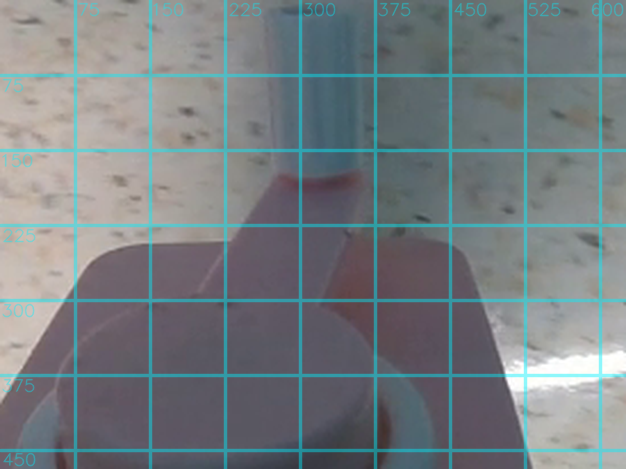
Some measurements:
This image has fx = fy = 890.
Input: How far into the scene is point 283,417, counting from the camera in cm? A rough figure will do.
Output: 6 centimeters
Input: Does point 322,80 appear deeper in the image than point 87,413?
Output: yes
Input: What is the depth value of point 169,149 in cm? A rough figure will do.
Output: 18 centimeters
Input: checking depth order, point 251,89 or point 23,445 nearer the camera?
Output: point 23,445
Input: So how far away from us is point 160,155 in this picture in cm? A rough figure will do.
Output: 18 centimeters
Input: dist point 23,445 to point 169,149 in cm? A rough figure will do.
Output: 12 centimeters
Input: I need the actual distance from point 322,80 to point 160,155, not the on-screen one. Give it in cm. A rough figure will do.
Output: 7 centimeters
